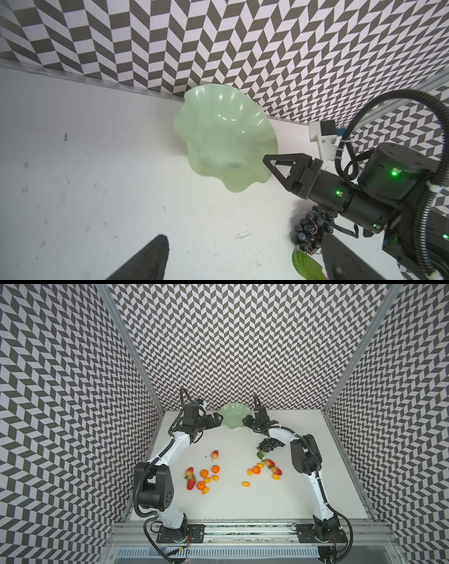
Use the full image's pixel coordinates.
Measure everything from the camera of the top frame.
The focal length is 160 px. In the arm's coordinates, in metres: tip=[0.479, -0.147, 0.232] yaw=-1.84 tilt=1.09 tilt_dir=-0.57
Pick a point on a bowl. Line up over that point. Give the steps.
Bowl: at (225, 135)
Going straight down, the gripper lands at: (171, 243)
Error right in the image: about 0.081 m
Error up in the image: about 0.210 m
Image right, in the arm's axes = (cos(yaw), sin(yaw)) = (cos(-1.84), sin(-1.84)) = (-0.266, -0.964)
Image up, in the arm's axes = (-sin(yaw), cos(yaw)) = (0.964, -0.266)
Move = error right * image right + error up * image up = 0.081 * (-0.266, -0.964) + 0.210 * (0.964, -0.266) = (0.181, -0.134) m
Target = tip + move = (0.479, -0.147) + (0.181, -0.134) = (0.660, -0.281) m
Distance to move = sqrt(0.181^2 + (-0.134)^2) = 0.225 m
Lined up already (within 0.02 m)? 0.225 >= 0.02, so no
